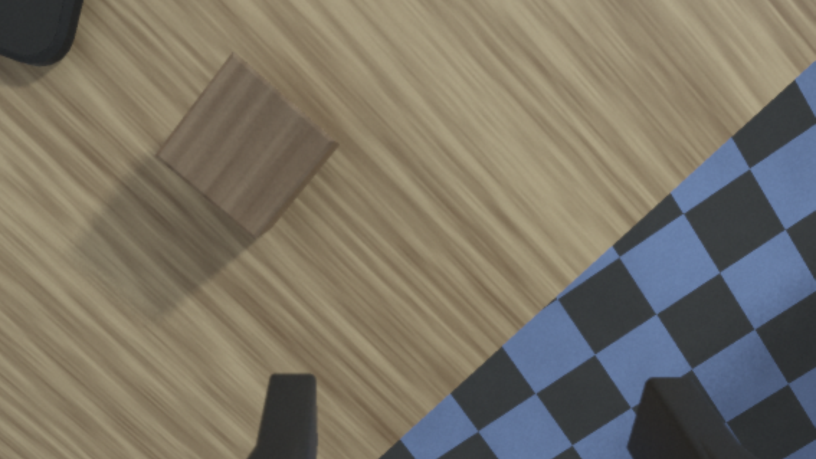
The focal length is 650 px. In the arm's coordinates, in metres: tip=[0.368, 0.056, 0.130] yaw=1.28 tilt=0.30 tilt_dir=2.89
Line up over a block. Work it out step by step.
Block: pixel (246, 147)
Where the gripper would land: (439, 328)
Error right in the picture ≈ -0.051 m
Error up in the picture ≈ 0.053 m
Picture right, in the arm's axes = (cos(yaw), sin(yaw)) = (cos(1.28), sin(1.28)) = (0.287, 0.958)
Picture up, in the arm's axes = (-sin(yaw), cos(yaw)) = (-0.958, 0.287)
Move = error right × picture right + error up × picture up = -0.051 × (0.287, 0.958) + 0.053 × (-0.958, 0.287) = (-0.065, -0.034) m
New position = tip + move = (0.368, 0.056) + (-0.065, -0.034) = (0.303, 0.022) m
Length of the move = √((-0.065)² + (-0.034)²) = 0.073 m
Lined up already (within 0.02 m)? 0.073 ≥ 0.02, so no
